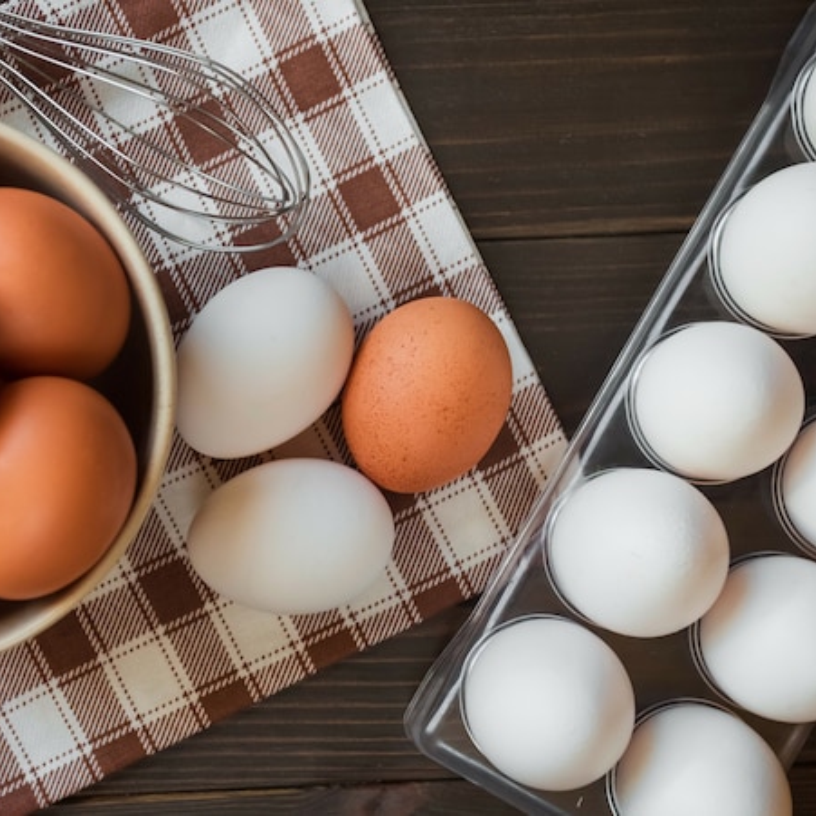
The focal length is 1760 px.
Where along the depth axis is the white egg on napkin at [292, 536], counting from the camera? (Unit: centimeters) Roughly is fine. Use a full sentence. Seen from the camera, the white egg on napkin at [292, 536] lies at a depth of 48 centimeters.
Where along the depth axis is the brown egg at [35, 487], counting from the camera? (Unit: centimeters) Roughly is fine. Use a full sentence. Seen from the camera, the brown egg at [35, 487] lies at a depth of 41 centimeters.
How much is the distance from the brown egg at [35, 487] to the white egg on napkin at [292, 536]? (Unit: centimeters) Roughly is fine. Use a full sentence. The distance of the brown egg at [35, 487] from the white egg on napkin at [292, 536] is about 9 centimeters.
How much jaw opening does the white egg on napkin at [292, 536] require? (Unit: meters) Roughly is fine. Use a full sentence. In reality, the white egg on napkin at [292, 536] is 0.04 meters wide.
